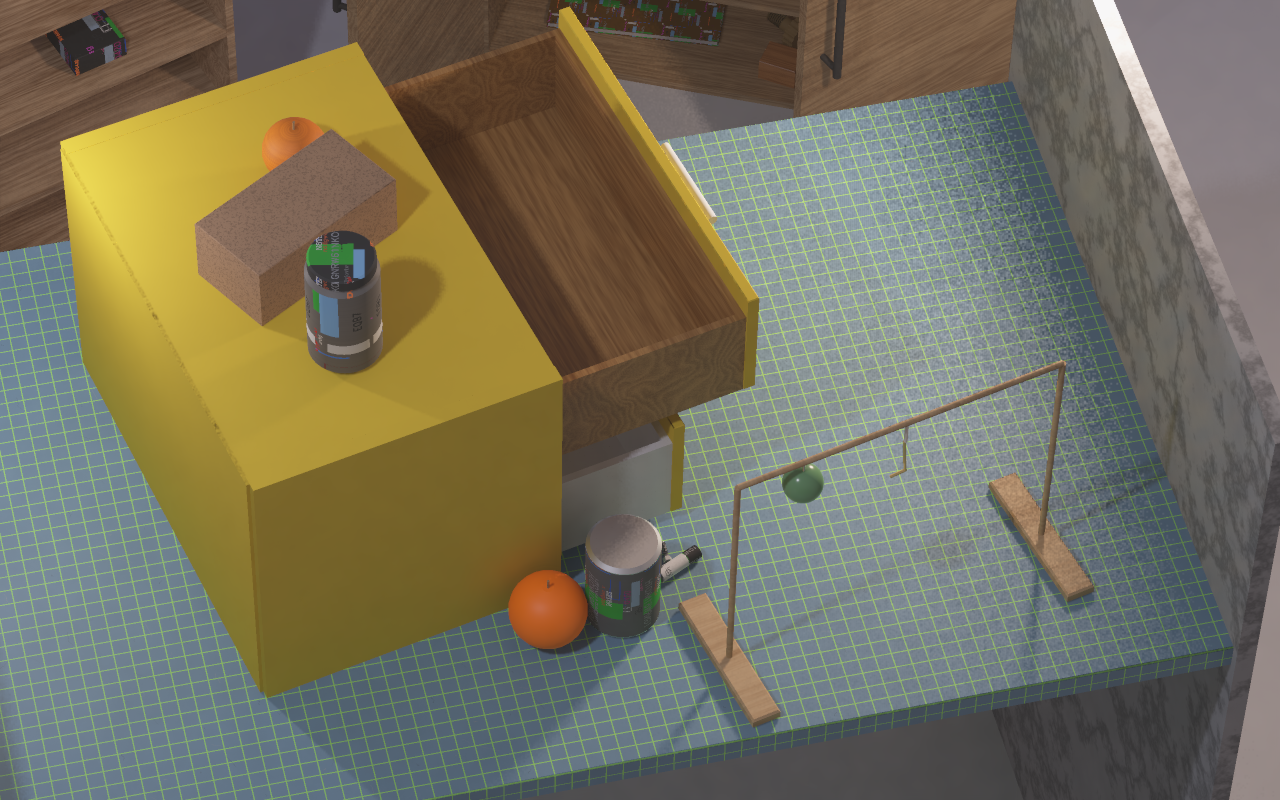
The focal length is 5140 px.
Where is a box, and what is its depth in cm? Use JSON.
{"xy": [288, 220], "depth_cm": 483.7}
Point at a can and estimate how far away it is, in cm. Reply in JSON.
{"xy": [623, 575], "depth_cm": 494.6}
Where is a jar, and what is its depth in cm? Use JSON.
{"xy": [343, 302], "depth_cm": 472.9}
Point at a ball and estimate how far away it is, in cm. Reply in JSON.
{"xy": [803, 484], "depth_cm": 482.4}
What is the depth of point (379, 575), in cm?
491.2
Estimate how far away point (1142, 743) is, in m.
5.454
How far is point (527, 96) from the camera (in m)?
5.206
